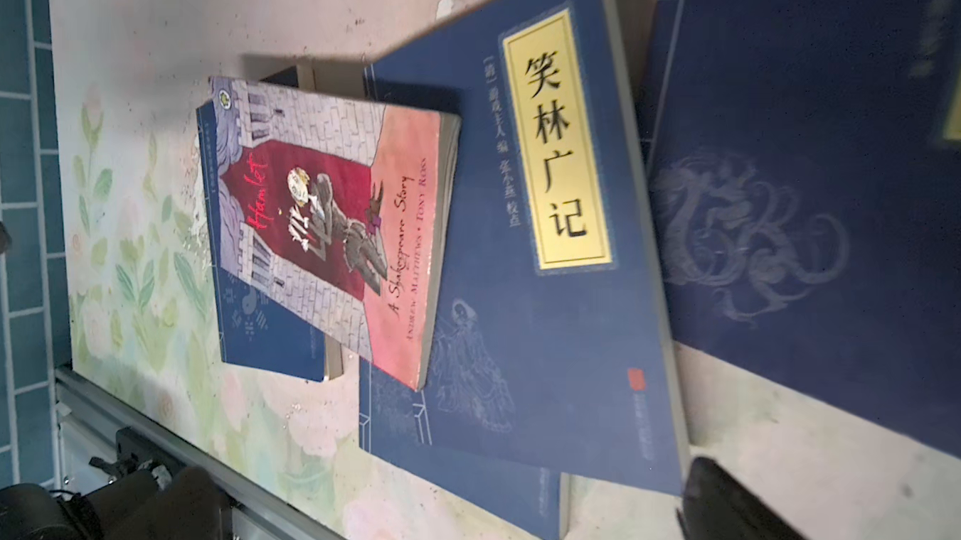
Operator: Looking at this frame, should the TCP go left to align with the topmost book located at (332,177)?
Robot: yes
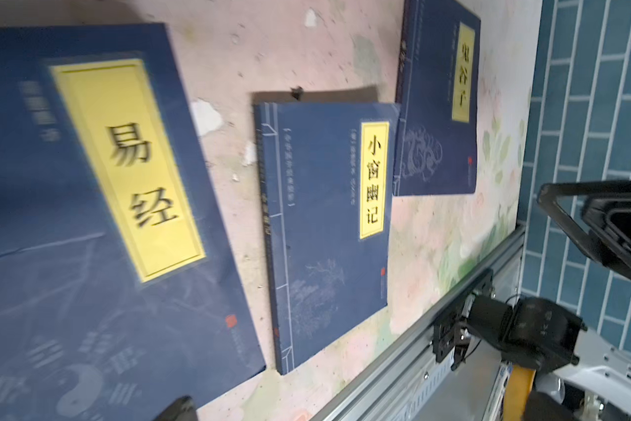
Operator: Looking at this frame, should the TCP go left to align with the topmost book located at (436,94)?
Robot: no
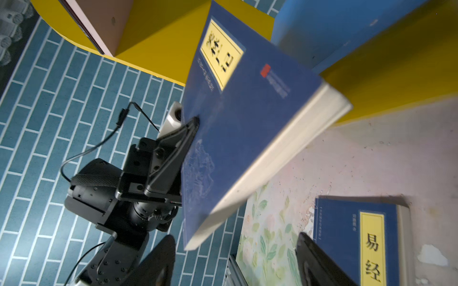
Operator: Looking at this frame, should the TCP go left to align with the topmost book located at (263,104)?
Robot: no
